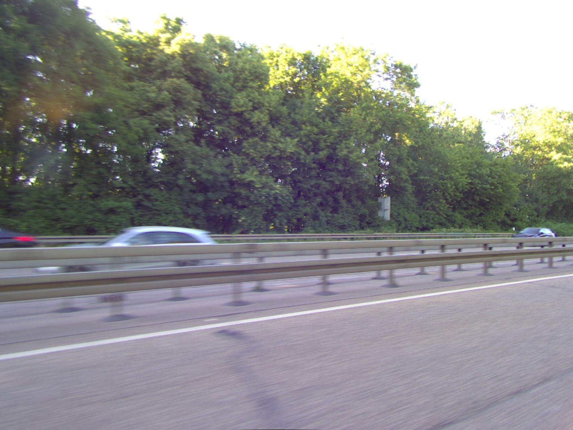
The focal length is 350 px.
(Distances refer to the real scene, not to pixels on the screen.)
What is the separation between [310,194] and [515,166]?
32597mm

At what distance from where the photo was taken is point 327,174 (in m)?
28.2

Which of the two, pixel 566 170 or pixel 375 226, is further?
pixel 566 170

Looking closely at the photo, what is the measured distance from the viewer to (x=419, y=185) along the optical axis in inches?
1454

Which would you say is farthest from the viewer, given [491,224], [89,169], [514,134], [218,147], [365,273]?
[514,134]

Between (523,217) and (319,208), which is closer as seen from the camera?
(319,208)

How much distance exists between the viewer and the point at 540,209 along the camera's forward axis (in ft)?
148

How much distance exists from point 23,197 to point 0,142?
6956mm

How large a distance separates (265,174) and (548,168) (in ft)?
131

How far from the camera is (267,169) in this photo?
26.4m

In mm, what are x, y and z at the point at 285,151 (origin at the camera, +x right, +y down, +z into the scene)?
(-42, -4436, 25580)

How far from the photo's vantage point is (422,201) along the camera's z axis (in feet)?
118

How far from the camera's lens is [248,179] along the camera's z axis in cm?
2405

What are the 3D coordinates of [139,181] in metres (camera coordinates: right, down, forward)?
(-8.87, -1.92, 21.14)

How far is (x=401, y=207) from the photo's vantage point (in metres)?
33.1

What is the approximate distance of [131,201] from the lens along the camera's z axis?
831 inches

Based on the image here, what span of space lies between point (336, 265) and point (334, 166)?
2191 cm

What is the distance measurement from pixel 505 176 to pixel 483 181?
543cm

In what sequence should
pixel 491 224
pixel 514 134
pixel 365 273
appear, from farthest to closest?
pixel 514 134, pixel 491 224, pixel 365 273

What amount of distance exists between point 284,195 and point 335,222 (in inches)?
228

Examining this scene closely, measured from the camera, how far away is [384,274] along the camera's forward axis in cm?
1036

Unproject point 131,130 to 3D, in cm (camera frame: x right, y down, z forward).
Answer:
(-881, -461, 1996)
